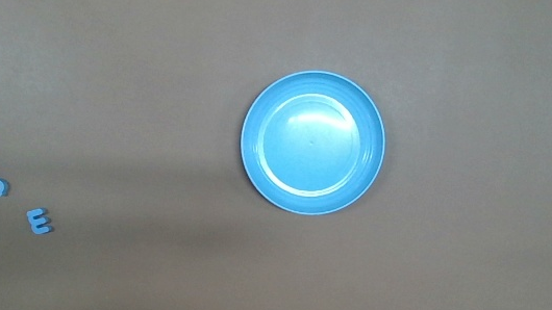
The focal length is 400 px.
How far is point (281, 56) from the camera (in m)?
0.559
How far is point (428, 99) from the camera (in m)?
0.566
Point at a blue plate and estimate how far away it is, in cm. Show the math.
Position in the image: (314, 130)
Opposite edges: (248, 175), (377, 110)
Span in the image = √((377 - 248)² + (175 - 110)²) = 144 px
Real span ≈ 19.8 cm
Depth = focal length · real span / span in the image = 400 · 19.8 / 144 = 55.0 cm
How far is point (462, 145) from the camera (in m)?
0.575
